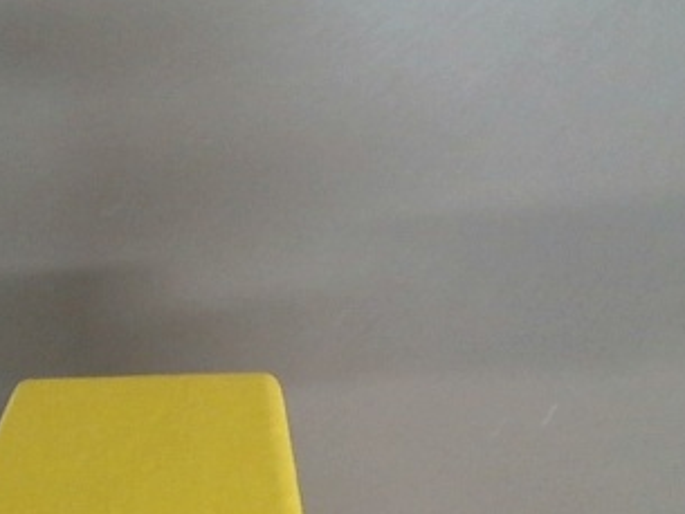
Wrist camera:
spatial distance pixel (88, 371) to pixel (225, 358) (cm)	4.3
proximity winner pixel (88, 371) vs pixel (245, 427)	pixel (245, 427)
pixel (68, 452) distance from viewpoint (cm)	13.3
